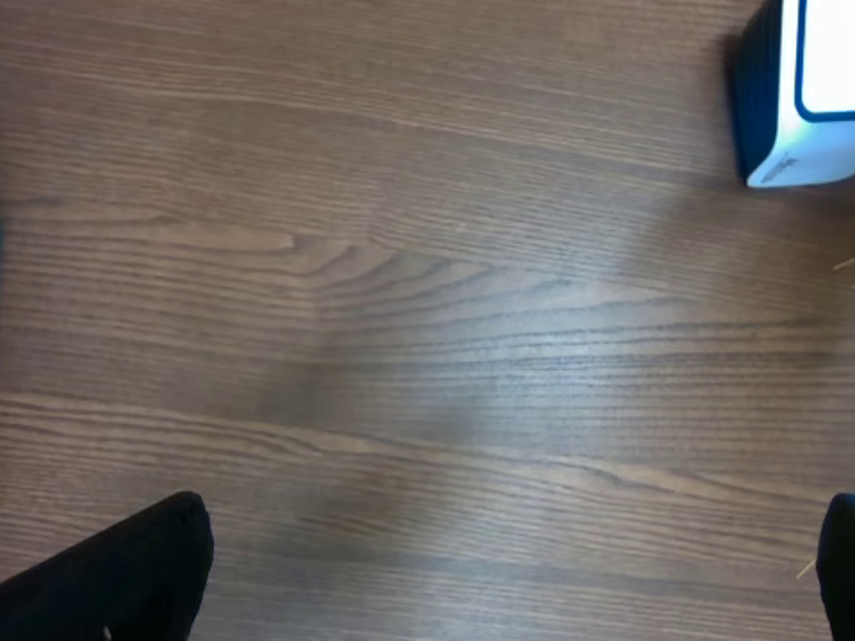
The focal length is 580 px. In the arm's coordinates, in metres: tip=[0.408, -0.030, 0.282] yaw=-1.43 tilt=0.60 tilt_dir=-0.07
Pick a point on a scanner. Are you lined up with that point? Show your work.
Scanner: pixel (825, 89)
Going straight down, the gripper lands at: (441, 430)
Offset right in the picture ≈ 0.234 m
Offset up in the picture ≈ 0.217 m
Picture right, in the arm's axes = (cos(yaw), sin(yaw)) = (cos(-1.43), sin(-1.43)) = (0.140, -0.990)
Picture up, in the arm's axes = (-sin(yaw), cos(yaw)) = (0.990, 0.140)
Move = offset right × picture right + offset up × picture up = 0.234 × (0.140, -0.990) + 0.217 × (0.990, 0.140) = (0.248, -0.201) m
Target = tip + move = (0.408, -0.030) + (0.248, -0.201) = (0.656, -0.231) m
Length of the move = √(0.248² + (-0.201)²) = 0.319 m
Lined up (within 0.02 m)? 0.319 ≥ 0.02, so no
